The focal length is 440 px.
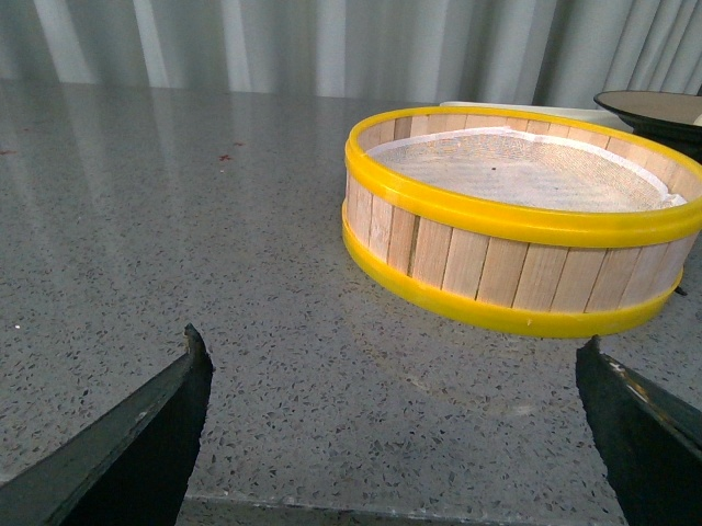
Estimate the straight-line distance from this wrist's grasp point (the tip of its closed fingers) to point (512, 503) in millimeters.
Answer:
86

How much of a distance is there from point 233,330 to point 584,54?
73.1 cm

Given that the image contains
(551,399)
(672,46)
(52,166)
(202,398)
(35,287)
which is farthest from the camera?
(672,46)

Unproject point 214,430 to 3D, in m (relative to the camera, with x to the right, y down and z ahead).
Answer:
(-0.052, 0.062, 0.167)

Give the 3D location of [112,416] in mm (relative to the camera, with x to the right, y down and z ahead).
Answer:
(-40, 25, 73)

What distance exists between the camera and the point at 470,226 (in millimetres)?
202

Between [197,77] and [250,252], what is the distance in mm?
600

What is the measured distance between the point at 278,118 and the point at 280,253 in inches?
15.46

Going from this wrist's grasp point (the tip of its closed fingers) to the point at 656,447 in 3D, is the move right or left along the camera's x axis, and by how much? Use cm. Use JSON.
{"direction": "right", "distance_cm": 4.5}

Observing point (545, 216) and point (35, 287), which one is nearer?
point (545, 216)

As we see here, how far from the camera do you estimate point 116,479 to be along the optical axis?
65 mm

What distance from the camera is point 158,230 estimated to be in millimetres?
304

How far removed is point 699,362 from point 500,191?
16.2 cm

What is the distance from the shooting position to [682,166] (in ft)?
0.915

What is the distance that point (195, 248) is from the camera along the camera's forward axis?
0.935 feet

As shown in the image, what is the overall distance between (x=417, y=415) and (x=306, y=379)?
0.050 meters

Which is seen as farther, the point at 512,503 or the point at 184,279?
the point at 184,279

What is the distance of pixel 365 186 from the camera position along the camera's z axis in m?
0.243

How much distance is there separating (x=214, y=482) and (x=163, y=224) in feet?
0.705

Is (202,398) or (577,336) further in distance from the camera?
(577,336)

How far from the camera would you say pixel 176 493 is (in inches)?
3.29

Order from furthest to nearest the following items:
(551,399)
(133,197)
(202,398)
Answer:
(133,197) → (551,399) → (202,398)

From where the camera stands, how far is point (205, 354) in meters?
0.095

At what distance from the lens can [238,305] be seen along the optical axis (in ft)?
0.769

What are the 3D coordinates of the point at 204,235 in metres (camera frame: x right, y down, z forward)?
(-0.101, -0.024, 0.302)

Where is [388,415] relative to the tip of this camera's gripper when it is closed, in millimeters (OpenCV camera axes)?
(7, 38, 74)

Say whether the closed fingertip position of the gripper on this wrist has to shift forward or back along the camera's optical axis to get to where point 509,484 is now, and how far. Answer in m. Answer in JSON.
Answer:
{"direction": "forward", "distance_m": 0.051}
